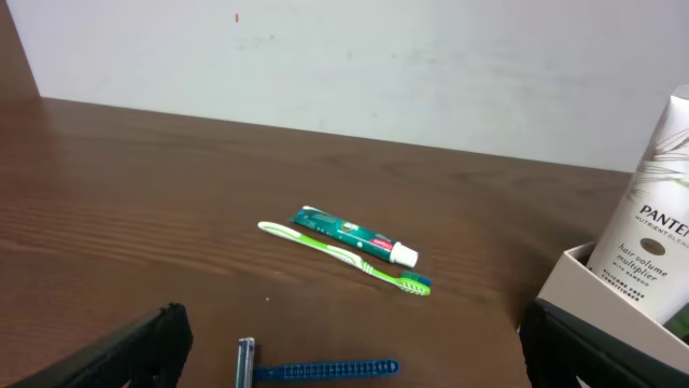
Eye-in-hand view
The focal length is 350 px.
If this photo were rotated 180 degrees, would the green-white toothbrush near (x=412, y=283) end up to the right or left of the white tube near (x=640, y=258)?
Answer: Right.
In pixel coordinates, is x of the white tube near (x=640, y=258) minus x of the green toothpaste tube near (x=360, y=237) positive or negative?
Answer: Positive.
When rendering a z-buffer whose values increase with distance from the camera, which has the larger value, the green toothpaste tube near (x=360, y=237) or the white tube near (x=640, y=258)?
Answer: The green toothpaste tube.
